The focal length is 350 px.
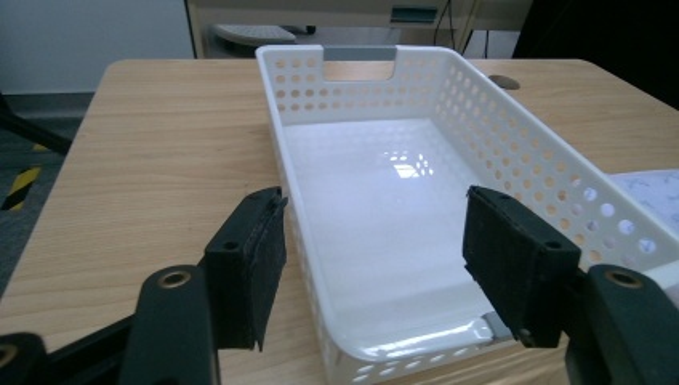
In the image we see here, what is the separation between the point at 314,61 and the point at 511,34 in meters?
1.774

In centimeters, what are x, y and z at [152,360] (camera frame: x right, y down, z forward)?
(-2.6, 2.3, 4.8)

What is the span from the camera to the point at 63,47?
1.108m

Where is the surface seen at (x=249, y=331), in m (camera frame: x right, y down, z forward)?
(-0.019, 0.029, 0.072)

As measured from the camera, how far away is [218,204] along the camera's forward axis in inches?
11.09

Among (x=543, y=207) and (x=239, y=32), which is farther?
(x=239, y=32)

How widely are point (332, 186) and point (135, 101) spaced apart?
246mm

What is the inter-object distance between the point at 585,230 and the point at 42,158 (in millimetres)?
1403

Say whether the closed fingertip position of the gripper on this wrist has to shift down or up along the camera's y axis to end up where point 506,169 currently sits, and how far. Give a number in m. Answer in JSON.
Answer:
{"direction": "up", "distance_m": 0.028}

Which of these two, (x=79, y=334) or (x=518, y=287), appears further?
(x=79, y=334)

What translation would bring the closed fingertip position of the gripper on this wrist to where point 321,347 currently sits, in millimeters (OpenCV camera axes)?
(-20, 80, 84)

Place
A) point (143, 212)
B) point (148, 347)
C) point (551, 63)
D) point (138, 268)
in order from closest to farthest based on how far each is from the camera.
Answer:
point (148, 347)
point (138, 268)
point (143, 212)
point (551, 63)

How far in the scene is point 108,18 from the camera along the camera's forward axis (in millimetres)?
1105

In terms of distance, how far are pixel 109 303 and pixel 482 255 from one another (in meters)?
0.223

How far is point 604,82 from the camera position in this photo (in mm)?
578

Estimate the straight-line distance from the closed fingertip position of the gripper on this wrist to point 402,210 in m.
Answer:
0.191

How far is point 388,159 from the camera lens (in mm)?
349

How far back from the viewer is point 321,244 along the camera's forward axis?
0.263 m

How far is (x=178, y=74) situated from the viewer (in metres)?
0.431

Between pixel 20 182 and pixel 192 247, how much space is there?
44.44 inches

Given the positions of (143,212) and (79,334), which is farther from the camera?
(143,212)

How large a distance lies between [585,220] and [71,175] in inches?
15.81

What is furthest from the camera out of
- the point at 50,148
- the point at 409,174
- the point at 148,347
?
the point at 50,148

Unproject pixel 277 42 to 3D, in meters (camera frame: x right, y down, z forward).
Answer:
(-0.317, -0.768, 1.772)

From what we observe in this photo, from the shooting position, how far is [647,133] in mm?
459

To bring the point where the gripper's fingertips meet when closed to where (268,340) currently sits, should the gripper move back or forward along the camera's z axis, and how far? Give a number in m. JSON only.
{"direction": "forward", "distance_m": 0.094}

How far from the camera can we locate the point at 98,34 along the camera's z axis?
1.125m
